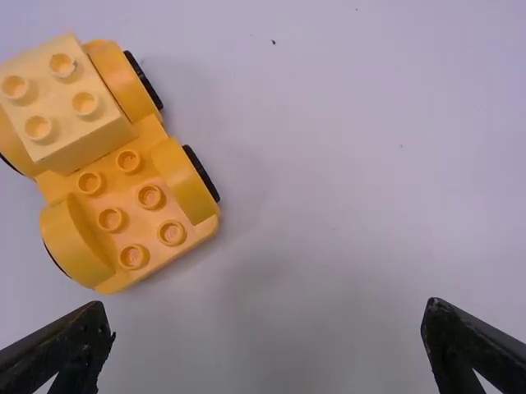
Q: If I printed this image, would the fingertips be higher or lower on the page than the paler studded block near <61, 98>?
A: In the image, the fingertips appear lower than the paler studded block near <61, 98>.
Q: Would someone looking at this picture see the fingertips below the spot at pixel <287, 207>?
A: Yes.
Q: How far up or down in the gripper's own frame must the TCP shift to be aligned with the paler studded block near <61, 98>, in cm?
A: For the arm to point straight at the paler studded block near <61, 98>, its up/down shift in gripper coordinates is 6 cm up.
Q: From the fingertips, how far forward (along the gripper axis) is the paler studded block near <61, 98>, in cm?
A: The paler studded block near <61, 98> is 4 cm ahead.
